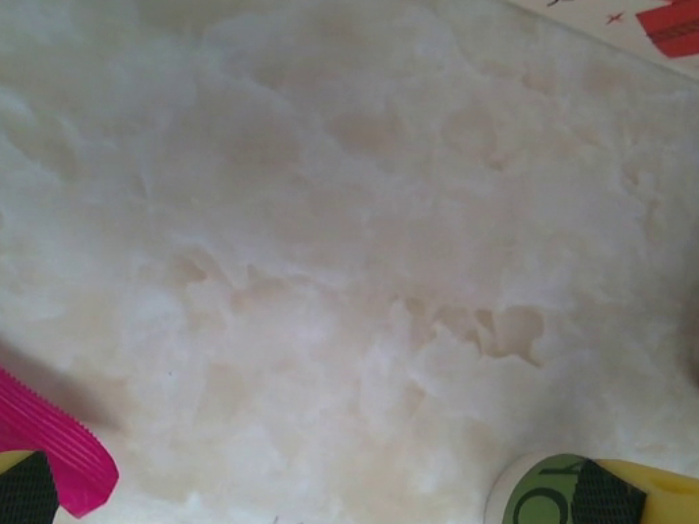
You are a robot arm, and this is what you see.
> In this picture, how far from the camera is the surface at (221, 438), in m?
Roughly 0.194 m
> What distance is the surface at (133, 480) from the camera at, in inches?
Roughly 7.1 in
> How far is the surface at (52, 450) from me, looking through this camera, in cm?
Roughly 14.9 cm
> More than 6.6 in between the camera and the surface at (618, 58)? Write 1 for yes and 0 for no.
1
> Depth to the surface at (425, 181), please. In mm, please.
Roughly 235 mm
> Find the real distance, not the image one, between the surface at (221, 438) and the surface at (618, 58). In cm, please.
Roughly 26.6 cm
